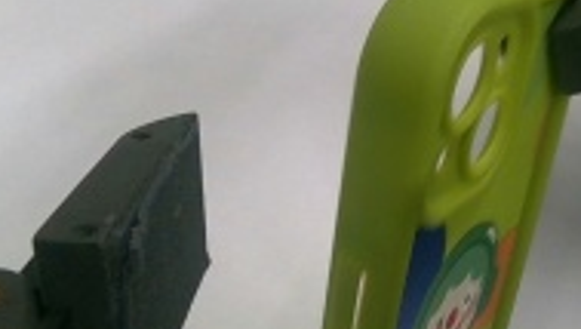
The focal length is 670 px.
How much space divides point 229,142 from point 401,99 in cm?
18.1

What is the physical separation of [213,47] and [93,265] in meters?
0.241

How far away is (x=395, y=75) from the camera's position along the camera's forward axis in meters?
0.101

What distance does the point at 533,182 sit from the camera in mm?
159

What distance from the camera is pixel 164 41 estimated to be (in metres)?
0.298

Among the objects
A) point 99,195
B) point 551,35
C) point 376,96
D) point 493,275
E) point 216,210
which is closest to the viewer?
point 99,195

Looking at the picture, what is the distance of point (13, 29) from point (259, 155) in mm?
109

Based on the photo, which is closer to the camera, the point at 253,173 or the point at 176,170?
the point at 176,170

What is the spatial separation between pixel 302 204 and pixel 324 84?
0.237ft

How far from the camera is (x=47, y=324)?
7.5 cm

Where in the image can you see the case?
(438,247)

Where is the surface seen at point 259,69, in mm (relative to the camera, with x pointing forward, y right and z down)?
(310, -14, -44)

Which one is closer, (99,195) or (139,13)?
(99,195)

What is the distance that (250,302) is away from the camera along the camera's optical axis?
9.42 inches

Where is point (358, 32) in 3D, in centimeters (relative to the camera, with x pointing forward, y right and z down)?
(35.2, 3.6, -7.0)

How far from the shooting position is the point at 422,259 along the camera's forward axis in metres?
0.122

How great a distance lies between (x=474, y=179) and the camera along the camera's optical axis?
127mm

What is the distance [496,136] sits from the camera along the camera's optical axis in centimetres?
12.9
